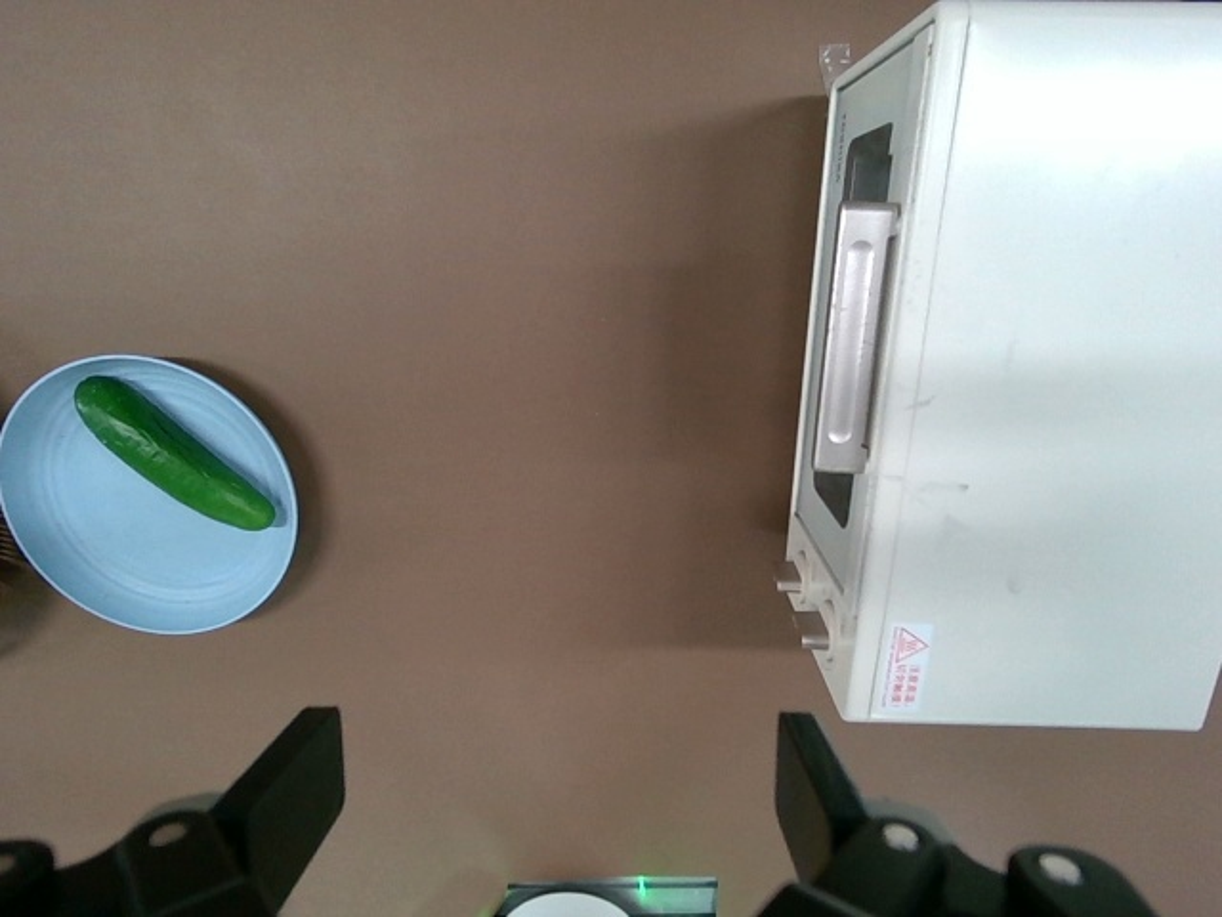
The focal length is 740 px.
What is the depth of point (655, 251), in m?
0.531
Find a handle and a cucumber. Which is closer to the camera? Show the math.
Handle: at (867, 224), depth ≈ 34.6 cm
Cucumber: at (134, 428), depth ≈ 52.6 cm
Compare the depths: 34.6 < 52.6
Closer: handle
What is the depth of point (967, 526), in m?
0.371
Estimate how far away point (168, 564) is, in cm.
59.2
